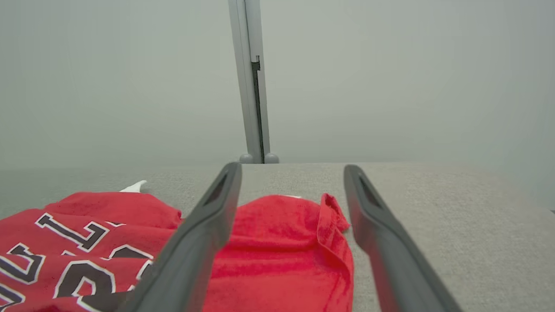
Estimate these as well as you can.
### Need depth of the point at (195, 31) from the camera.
approximately 61.0 centimetres

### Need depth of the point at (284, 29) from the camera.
approximately 58.4 centimetres

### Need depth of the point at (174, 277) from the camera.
approximately 6.2 centimetres

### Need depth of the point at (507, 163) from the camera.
approximately 66.0 centimetres

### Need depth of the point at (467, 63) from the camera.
approximately 56.6 centimetres

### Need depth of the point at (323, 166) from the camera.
approximately 41.5 centimetres

